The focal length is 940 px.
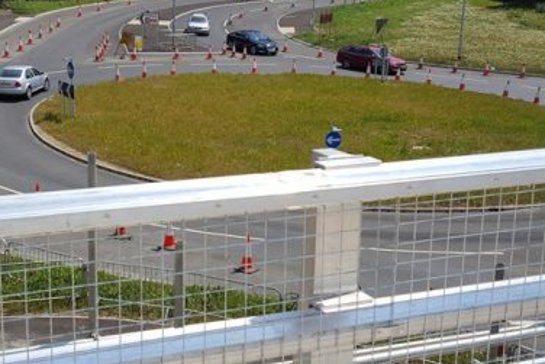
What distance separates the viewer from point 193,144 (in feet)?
96.5

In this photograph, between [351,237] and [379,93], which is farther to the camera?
[379,93]

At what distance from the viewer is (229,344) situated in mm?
2998

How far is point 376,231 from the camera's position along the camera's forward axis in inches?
157

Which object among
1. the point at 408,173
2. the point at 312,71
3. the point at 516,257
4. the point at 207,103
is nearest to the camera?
the point at 408,173

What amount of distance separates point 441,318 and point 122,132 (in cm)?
2820

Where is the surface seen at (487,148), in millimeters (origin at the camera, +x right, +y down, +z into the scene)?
(6894, -1075, 30444)

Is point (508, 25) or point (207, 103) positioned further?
point (508, 25)

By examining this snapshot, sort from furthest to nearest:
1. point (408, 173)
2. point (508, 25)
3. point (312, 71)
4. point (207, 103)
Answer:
1. point (508, 25)
2. point (312, 71)
3. point (207, 103)
4. point (408, 173)

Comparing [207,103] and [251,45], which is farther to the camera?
[251,45]

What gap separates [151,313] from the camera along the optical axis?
12.8 metres

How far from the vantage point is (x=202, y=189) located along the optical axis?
292 cm

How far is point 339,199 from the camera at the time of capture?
3079 mm

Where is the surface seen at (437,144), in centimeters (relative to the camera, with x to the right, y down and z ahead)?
(530, -122, 3054)

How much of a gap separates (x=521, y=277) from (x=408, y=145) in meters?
26.6

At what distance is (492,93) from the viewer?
1708 inches

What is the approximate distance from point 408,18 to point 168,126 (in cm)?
5197

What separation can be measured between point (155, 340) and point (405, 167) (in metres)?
1.06

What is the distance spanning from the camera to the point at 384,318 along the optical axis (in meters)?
3.30

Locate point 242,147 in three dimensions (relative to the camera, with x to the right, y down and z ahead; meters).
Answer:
(-0.94, -1.09, 29.31)

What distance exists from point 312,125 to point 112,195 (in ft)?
101

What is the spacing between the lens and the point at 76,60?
5023cm

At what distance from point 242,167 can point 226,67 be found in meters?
23.5
